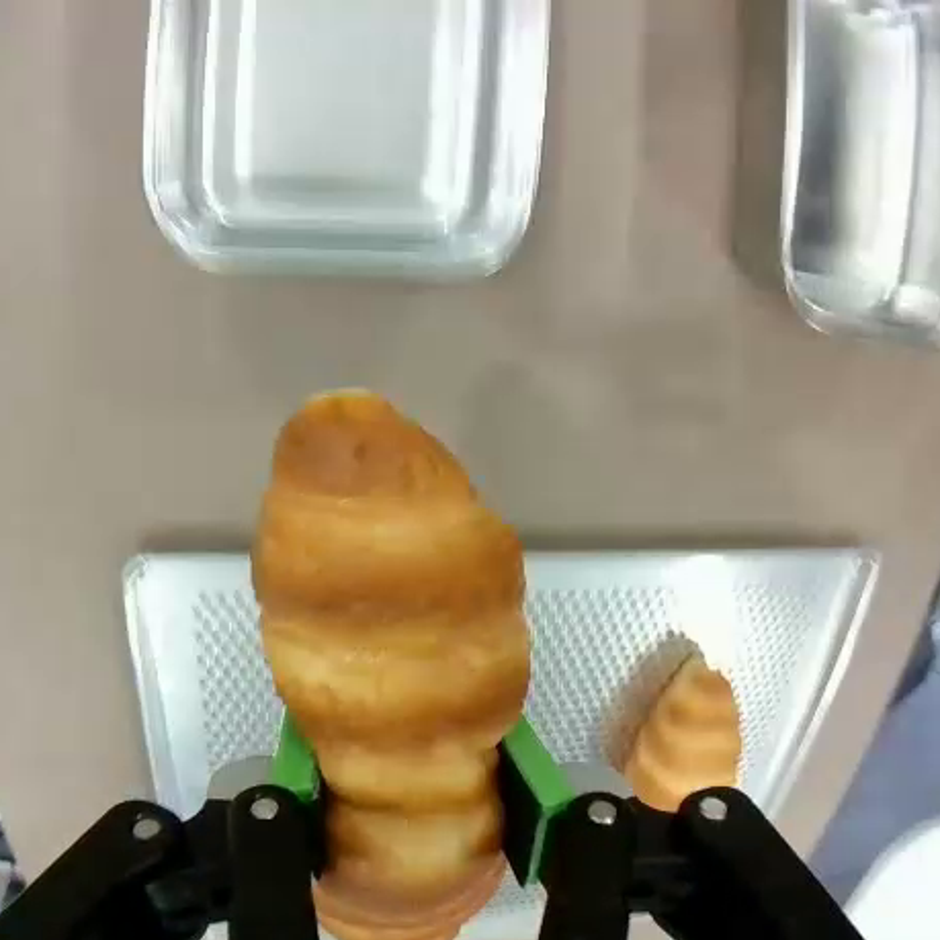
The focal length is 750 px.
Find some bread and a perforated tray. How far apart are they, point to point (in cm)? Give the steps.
Bread: pixel (388, 574), depth: about 10.6 cm
Perforated tray: pixel (775, 615), depth: about 39.0 cm
Gap in the image plane: about 22.1 cm
Depth gap = 39.0 - 10.6 = 28.4 cm
Total distance = sqrt(gap in the image plane^2 + depth gap^2) = sqrt(22.1^2 + 28.4^2) = 36.0 cm
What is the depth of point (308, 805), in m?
0.110
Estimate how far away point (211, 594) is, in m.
0.336
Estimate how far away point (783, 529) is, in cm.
36.9
